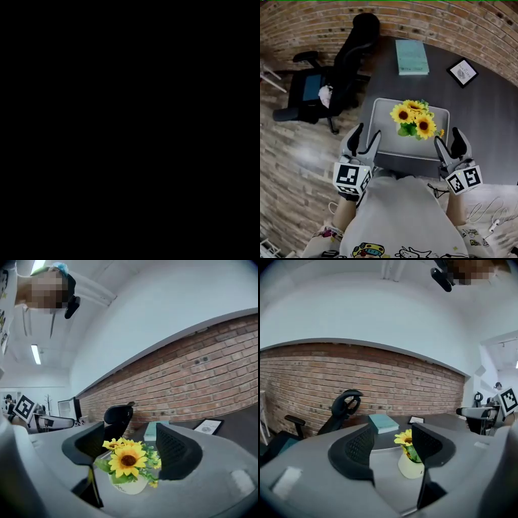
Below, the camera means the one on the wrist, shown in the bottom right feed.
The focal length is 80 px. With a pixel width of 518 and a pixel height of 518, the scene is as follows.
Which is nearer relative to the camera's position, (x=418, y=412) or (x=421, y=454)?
(x=421, y=454)

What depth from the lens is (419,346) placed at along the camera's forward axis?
658mm

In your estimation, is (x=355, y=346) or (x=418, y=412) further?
(x=418, y=412)

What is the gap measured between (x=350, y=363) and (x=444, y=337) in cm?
114.9

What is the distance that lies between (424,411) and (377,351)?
870 mm

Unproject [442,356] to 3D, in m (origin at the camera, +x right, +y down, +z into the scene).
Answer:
(0.611, -0.382, 0.729)

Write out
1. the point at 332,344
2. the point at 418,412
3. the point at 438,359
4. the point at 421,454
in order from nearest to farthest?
the point at 421,454 < the point at 332,344 < the point at 438,359 < the point at 418,412

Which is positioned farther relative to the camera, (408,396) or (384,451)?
(408,396)

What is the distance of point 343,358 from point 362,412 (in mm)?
552

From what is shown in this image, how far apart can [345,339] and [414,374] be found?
29.77 inches

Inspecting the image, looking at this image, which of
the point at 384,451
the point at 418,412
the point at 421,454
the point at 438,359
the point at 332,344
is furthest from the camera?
the point at 418,412

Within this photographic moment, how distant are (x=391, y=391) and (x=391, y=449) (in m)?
0.529

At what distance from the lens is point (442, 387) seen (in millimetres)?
923

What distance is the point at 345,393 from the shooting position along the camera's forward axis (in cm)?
32.8

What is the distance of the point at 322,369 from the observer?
0.602 meters

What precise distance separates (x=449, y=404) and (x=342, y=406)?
52.81 inches

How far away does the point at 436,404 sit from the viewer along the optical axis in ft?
2.984

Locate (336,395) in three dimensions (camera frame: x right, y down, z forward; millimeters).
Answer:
(-497, 63, 647)

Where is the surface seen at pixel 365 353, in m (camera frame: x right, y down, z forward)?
(-0.226, -0.340, 0.683)

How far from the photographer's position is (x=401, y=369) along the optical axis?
0.772m

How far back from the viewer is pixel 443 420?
27.90 inches

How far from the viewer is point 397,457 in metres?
0.261

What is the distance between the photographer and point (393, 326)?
0.589 metres
